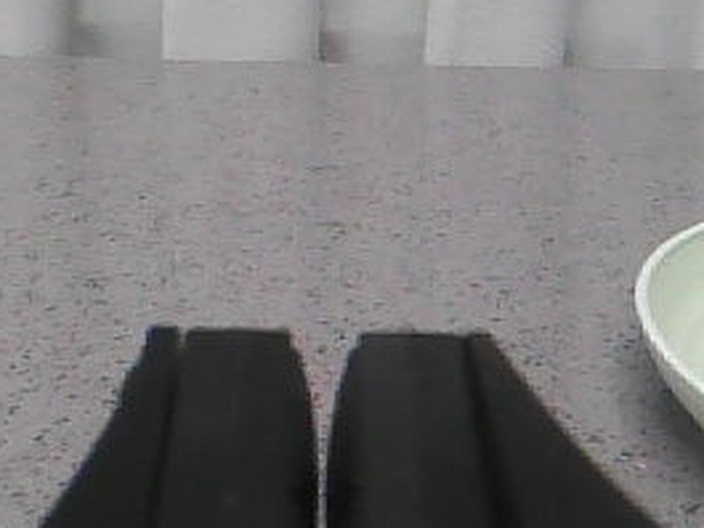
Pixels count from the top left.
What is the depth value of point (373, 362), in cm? 11.0 centimeters.
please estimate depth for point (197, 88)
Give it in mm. 659 millimeters.
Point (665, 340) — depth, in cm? 35.7 centimeters.
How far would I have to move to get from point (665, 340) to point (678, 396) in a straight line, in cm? 3.2 centimeters.
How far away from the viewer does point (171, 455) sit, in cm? 9.5 centimeters.
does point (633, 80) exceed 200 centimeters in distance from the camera No.
